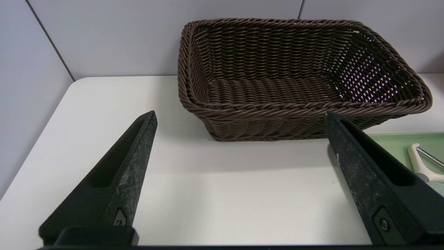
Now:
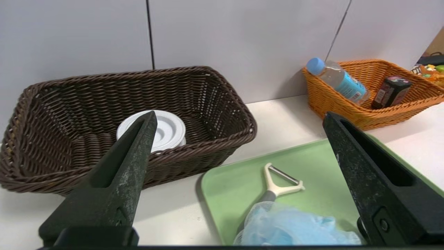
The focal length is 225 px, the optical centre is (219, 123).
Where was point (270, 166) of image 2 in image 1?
[417, 147]
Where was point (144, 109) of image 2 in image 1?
[276, 62]
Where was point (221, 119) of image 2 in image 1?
[365, 85]
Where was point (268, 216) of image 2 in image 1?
out of view
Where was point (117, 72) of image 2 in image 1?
[263, 18]
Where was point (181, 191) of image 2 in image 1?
[313, 151]
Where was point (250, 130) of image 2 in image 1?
[423, 99]
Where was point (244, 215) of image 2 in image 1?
hidden
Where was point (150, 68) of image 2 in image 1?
[294, 18]
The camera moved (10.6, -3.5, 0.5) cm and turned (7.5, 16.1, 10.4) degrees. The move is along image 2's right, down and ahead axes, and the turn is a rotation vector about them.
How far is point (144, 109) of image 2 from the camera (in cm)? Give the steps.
Same point in image 1: (276, 62)
Lens distortion: small
Without the rotation = (276, 62) rotated by (-7.5, -16.1, -10.4) degrees = (203, 91)
Parallax in x = 203 - 144 = 59 px
Pixels from centre = 203 - 219 = -16 px
Depth = (focal length * move right - pixels from centre * move ahead) / parallax = (225 * 10.6 - (-16) * 0.5) / 59 = (2385 - (-8)) / 59 = 2393 / 59 = 40.6 cm
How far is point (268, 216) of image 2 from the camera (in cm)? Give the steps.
Same point in image 1: out of view, so can't triangulate
Estimated depth ~ 22.8 cm
